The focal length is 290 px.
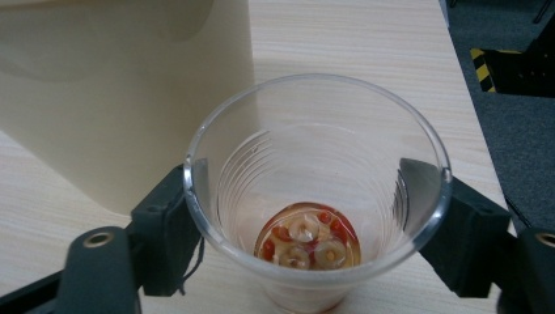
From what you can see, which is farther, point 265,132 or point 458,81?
point 458,81

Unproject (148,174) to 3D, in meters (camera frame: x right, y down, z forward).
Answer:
(-0.063, 0.009, 0.139)

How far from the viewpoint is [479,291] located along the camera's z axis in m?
0.07

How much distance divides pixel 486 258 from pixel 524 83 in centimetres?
157.5

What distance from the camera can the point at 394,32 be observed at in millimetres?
306

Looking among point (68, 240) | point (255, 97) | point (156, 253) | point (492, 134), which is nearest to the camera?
point (156, 253)

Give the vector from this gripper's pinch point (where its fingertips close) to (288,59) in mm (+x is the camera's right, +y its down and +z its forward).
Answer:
(3, -103, 170)

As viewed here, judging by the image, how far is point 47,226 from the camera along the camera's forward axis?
0.18 metres

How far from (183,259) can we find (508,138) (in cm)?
130.8

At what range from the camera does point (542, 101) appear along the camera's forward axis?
3.771 feet

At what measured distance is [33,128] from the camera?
0.12m

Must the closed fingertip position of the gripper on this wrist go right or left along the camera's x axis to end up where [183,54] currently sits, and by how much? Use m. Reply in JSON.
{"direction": "left", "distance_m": 0.046}

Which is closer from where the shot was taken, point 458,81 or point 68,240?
point 68,240

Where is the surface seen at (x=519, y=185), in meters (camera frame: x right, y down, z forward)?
(0.786, 0.093, 0.916)

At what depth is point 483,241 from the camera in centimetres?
6.4

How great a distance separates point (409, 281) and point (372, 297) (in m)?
0.02

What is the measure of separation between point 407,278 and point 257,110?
0.12m

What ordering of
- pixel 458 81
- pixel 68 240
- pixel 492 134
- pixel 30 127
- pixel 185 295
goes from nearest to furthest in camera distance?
pixel 30 127 → pixel 185 295 → pixel 68 240 → pixel 458 81 → pixel 492 134

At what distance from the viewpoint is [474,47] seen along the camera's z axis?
4.692ft

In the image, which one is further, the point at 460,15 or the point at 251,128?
the point at 460,15

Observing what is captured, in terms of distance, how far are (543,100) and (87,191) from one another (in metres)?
1.58

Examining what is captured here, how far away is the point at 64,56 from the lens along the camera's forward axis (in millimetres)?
91

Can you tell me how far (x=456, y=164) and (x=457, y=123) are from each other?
41mm

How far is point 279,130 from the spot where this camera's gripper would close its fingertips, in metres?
0.02

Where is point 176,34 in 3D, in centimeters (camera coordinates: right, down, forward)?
(-3.7, -4.5, 10.5)

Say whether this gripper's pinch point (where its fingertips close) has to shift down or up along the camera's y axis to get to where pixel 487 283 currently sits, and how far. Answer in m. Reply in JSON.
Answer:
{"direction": "down", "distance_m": 0.024}

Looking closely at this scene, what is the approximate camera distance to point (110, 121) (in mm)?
114
